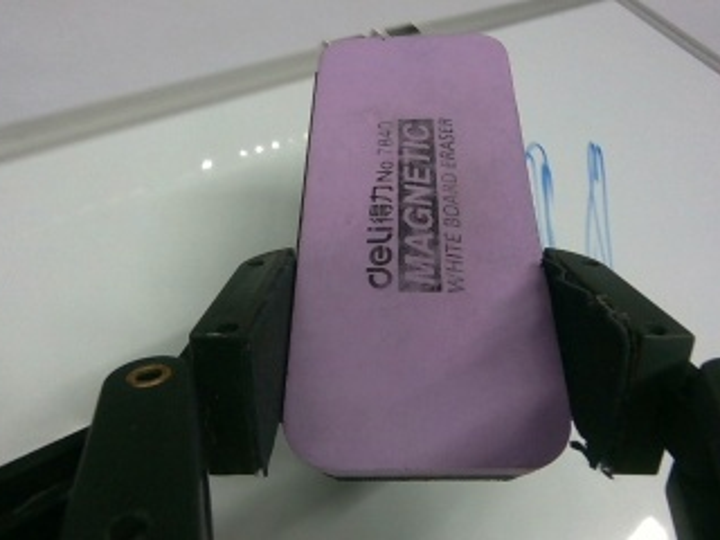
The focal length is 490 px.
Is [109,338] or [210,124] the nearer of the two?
[109,338]

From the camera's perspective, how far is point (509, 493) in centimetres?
14.2

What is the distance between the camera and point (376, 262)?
0.09 m

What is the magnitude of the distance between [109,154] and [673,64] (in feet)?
1.08

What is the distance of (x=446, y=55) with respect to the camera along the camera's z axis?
117 mm

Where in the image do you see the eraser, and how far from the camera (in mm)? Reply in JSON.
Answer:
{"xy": [417, 259], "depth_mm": 89}

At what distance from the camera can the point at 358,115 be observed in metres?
0.10

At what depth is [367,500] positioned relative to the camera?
135 millimetres

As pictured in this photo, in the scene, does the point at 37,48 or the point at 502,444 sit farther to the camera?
the point at 37,48

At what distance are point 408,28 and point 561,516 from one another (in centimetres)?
24.1

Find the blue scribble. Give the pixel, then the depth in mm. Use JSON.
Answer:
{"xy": [545, 185], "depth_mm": 218}

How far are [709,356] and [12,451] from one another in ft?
0.76

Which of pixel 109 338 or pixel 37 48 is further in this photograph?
pixel 37 48

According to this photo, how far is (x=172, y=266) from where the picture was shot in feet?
0.54

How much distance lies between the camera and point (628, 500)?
0.15 m

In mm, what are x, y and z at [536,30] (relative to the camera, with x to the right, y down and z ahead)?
(107, -146, 293)

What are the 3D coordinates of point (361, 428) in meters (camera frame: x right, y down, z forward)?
(0.000, 0.025, 0.077)

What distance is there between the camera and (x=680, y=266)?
0.675 feet
